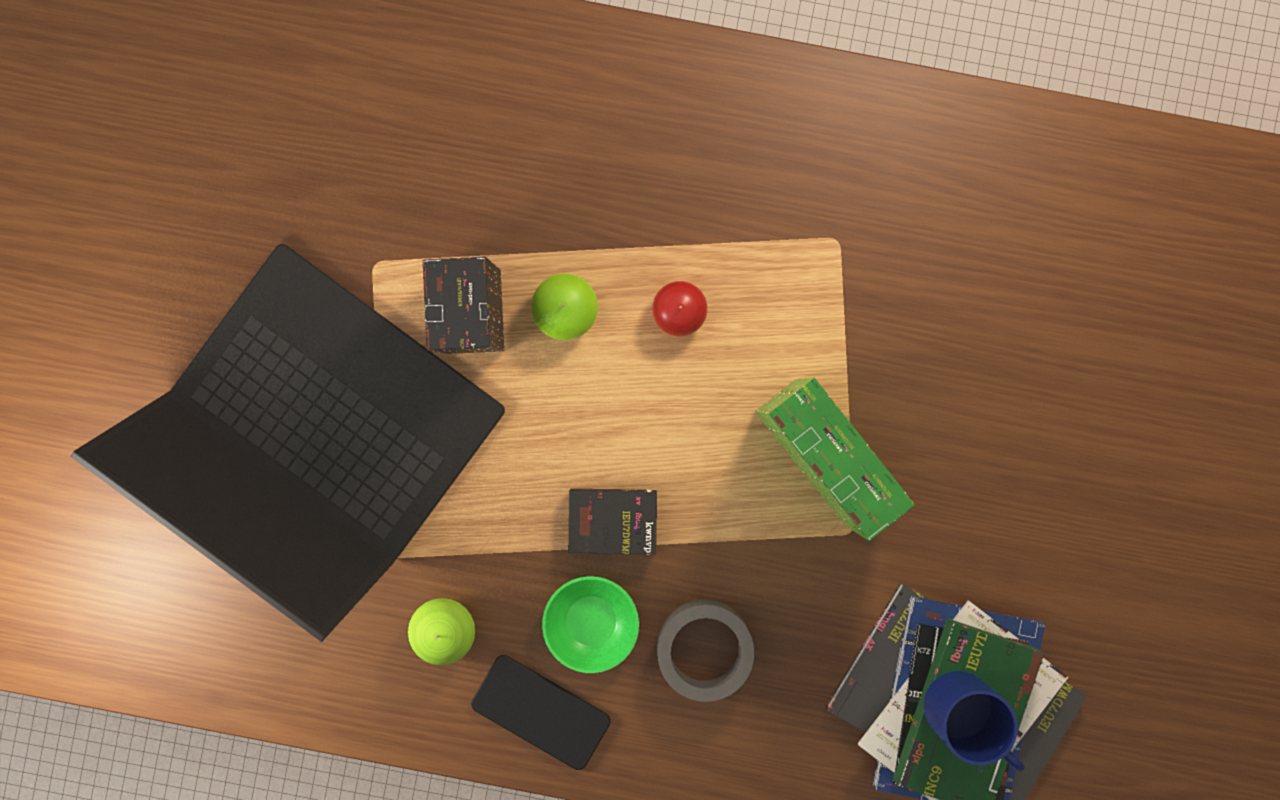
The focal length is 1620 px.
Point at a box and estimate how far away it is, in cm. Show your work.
Position in the image: (612, 521)
Opposite edges: (569, 520), (656, 522)
Apparent size = sqrt((656 - 569)**2 + (522 - 520)**2) = 87 px
True size ~ 9.4 cm
Distance from the camera = focal length * true size / apparent size = 1620 * 9.4 / 87 = 175.0 cm
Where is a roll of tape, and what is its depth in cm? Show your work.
Position in the image: (709, 686)
Opposite edges: (682, 605), (727, 695)
Apparent size = sqrt((727 - 682)**2 + (695 - 605)**2) = 101 px
True size ~ 10.9 cm
Distance from the camera = focal length * true size / apparent size = 1620 * 10.9 / 101 = 174.8 cm
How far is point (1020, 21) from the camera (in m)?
2.49
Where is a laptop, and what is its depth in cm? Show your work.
Position in the image: (299, 443)
Opposite edges: (192, 361), (419, 528)
Apparent size = sqrt((419 - 192)**2 + (528 - 361)**2) = 282 px
True size ~ 30.9 cm
Distance from the camera = focal length * true size / apparent size = 1620 * 30.9 / 282 = 177.5 cm
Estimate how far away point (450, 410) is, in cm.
177.6
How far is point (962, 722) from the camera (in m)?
1.69
